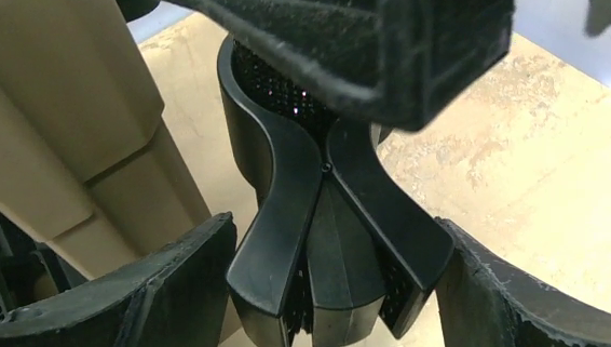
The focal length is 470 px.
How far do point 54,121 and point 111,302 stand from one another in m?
0.046

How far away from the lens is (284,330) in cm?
9.8

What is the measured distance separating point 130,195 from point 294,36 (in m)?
0.096

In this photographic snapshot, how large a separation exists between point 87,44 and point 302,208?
58 mm

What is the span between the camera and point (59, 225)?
11.5cm

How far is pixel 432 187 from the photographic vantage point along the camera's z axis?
0.474 m

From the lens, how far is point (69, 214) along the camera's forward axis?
0.377 ft

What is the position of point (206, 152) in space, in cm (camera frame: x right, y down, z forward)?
(-11.4, -2.5, 56.0)

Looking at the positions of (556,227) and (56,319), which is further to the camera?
(556,227)

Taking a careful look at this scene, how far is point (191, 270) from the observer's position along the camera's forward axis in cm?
11.1

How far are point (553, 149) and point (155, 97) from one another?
453 mm

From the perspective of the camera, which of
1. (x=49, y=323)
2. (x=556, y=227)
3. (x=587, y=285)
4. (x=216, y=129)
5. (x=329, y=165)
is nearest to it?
(x=49, y=323)

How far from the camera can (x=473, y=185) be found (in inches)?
18.35

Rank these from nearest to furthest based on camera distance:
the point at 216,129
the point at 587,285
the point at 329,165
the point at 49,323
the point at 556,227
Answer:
the point at 49,323 < the point at 329,165 < the point at 587,285 < the point at 556,227 < the point at 216,129

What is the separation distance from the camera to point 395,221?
10.9 cm

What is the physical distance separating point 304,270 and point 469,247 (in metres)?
0.041

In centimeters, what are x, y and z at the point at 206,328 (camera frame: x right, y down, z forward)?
(-2.5, 3.9, 12.3)

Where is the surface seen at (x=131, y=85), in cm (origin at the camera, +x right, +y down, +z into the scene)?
(-4.3, -2.2, 11.9)

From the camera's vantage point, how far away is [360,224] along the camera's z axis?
110 millimetres

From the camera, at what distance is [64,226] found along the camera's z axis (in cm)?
11.6

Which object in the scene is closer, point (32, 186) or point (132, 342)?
point (132, 342)

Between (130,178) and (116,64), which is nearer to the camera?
(116,64)

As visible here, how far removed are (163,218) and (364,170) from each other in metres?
0.070
